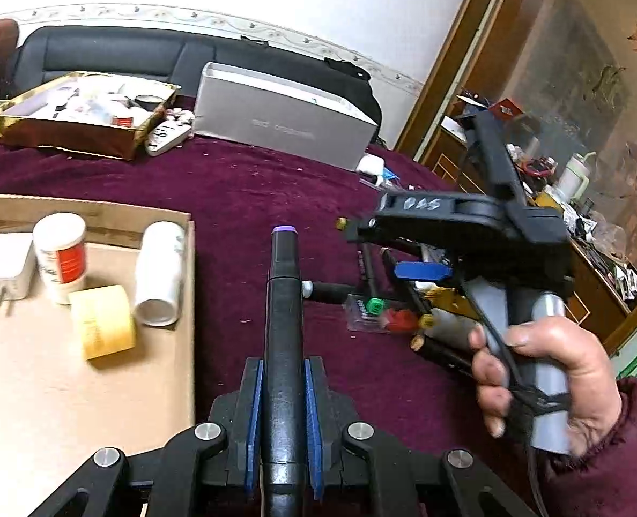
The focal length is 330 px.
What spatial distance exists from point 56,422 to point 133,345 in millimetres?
67

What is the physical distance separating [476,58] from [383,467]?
5.655 ft

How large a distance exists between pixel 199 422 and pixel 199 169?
0.32 metres

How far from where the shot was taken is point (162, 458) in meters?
0.06

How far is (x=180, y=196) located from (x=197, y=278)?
0.406 feet

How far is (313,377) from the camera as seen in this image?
4.04 inches

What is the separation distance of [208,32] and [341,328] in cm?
162.9

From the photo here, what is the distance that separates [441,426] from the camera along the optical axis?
0.750ft

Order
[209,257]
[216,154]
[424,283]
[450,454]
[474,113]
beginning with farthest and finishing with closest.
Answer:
[216,154] → [424,283] → [209,257] → [474,113] → [450,454]

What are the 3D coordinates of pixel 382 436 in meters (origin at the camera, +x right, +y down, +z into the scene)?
(0.017, 0.044, 0.073)

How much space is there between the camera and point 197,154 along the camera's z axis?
1.346 feet

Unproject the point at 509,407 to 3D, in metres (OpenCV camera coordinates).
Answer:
(0.109, 0.079, 0.147)

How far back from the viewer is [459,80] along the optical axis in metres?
1.38

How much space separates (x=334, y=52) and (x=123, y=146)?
5.194 feet

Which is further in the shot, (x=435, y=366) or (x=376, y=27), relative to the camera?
(x=376, y=27)

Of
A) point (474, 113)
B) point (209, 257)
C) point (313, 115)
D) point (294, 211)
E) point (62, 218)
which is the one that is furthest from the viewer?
point (313, 115)

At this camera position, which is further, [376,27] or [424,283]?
[376,27]

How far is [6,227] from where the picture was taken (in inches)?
7.18

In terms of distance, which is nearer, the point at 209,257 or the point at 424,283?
the point at 209,257

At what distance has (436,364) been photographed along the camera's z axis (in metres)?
0.28

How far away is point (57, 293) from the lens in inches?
6.38

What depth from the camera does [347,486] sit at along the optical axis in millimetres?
60

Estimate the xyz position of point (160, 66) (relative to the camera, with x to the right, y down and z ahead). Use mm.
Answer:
(-638, -841, 1109)
